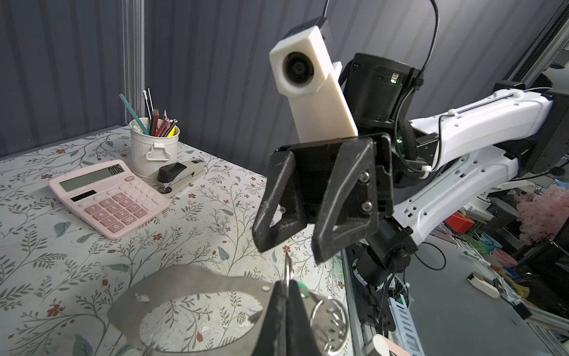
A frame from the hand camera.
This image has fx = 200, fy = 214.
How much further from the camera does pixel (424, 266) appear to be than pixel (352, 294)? Approximately 16.0 cm.
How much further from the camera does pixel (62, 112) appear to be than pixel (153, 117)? Approximately 6.6 cm.
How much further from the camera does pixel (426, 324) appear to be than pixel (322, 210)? Approximately 29.1 cm.
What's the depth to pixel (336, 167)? Approximately 13.4 cm.
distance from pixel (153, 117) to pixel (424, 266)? Approximately 76.6 cm.
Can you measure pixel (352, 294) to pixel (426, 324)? Approximately 16.3 cm.
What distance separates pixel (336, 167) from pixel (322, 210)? Approximately 3.4 cm.
